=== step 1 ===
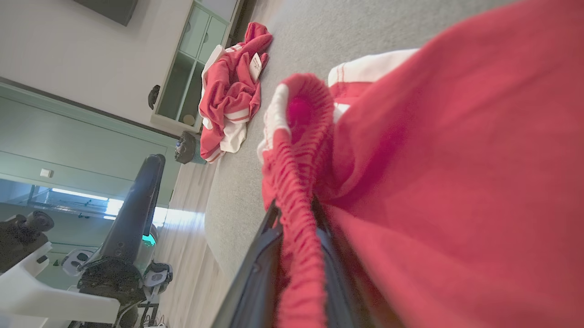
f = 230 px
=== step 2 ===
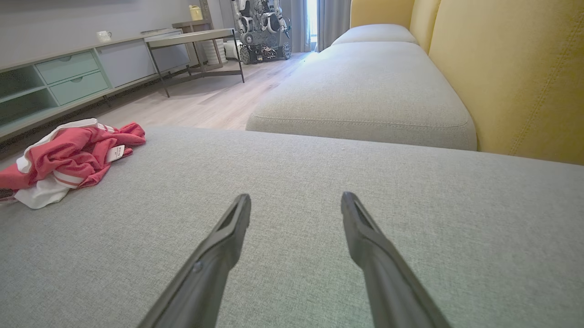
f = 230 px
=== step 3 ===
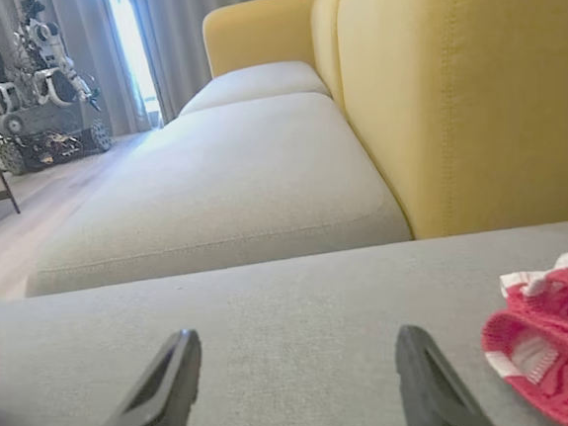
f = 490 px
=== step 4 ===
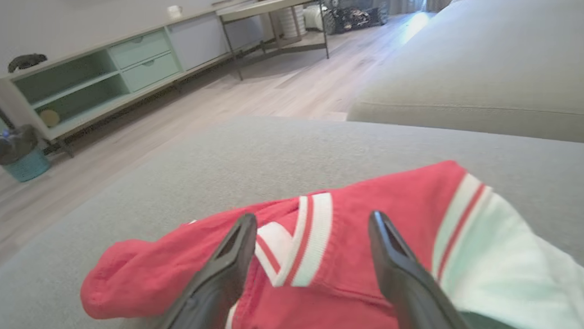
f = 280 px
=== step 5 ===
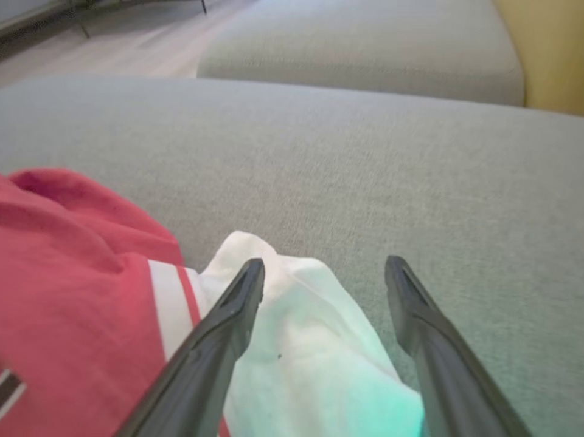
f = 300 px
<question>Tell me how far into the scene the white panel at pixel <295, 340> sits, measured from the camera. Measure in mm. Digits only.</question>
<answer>125</answer>
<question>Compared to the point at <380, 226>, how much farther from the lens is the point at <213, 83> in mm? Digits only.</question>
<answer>186</answer>
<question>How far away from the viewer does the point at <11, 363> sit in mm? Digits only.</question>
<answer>87</answer>
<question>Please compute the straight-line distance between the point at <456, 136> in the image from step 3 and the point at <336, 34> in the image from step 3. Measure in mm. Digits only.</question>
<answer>1156</answer>
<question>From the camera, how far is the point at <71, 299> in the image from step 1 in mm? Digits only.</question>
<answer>142</answer>
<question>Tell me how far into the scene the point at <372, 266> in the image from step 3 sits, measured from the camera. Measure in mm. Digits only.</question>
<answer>424</answer>
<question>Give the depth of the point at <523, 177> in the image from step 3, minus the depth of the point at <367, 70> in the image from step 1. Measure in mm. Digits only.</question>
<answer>443</answer>
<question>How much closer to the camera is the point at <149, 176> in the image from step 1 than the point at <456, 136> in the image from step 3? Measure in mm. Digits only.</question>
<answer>400</answer>
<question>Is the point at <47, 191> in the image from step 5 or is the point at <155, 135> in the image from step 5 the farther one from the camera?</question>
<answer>point at <155, 135> in the image from step 5</answer>
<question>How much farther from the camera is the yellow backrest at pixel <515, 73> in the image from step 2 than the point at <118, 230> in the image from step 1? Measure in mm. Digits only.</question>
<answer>221</answer>
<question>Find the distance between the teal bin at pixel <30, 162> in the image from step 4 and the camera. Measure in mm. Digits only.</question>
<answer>1542</answer>
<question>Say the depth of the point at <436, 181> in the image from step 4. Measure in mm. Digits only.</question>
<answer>164</answer>
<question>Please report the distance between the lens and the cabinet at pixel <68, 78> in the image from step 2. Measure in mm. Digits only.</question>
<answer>1583</answer>
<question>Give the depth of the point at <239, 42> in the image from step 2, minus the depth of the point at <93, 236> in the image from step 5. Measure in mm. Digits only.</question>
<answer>2970</answer>
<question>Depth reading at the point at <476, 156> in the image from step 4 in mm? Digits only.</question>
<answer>279</answer>
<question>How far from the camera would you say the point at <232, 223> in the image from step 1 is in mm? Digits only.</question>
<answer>315</answer>
